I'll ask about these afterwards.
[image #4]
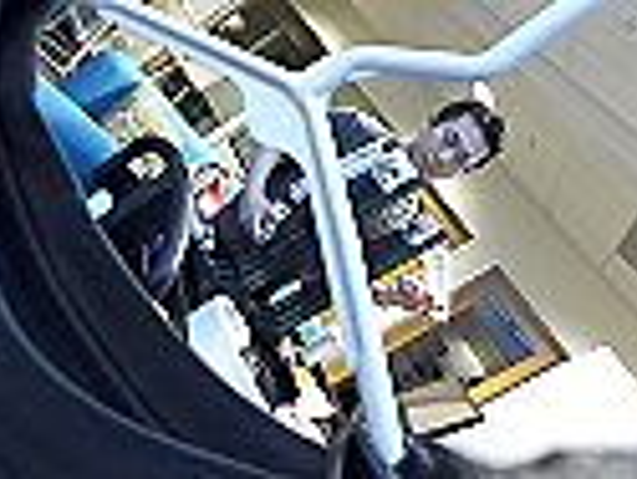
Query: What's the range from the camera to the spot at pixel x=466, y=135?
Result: About 1.23 metres
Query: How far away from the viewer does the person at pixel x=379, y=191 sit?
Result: About 1.13 metres
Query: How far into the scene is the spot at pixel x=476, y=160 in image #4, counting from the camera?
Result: About 1.25 metres
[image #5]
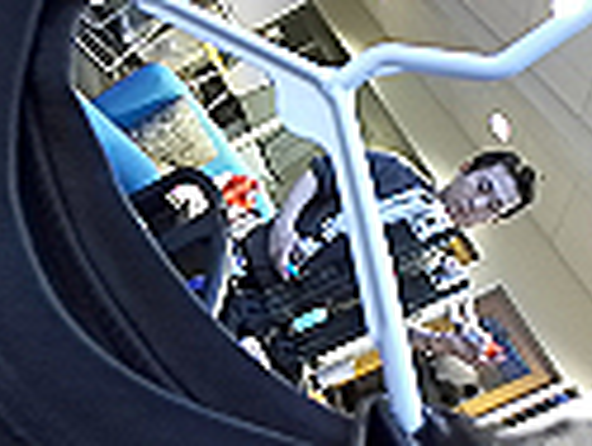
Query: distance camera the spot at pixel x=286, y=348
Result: About 1.11 metres
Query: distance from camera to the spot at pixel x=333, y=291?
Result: About 1.01 metres
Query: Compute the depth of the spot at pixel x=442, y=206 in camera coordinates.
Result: About 1.02 metres
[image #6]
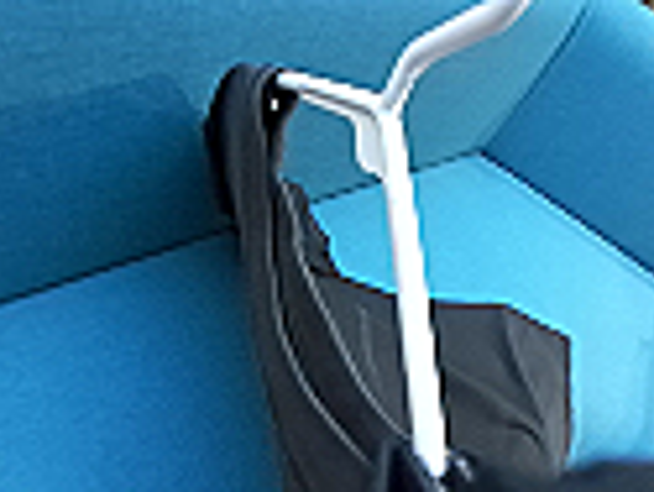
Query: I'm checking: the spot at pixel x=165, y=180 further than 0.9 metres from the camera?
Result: No
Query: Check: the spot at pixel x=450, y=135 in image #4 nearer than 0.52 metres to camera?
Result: No
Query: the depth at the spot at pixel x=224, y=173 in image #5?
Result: About 2.15 metres
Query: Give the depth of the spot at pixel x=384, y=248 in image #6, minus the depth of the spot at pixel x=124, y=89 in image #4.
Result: -1.14 metres
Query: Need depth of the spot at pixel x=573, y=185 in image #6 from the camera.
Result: About 0.94 metres
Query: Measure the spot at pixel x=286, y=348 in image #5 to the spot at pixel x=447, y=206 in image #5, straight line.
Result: About 0.56 metres
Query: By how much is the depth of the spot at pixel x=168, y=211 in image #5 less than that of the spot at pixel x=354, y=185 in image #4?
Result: 0.16 metres
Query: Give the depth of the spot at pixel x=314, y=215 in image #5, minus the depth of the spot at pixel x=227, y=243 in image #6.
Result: 0.56 metres
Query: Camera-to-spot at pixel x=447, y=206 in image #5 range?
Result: About 1.09 metres
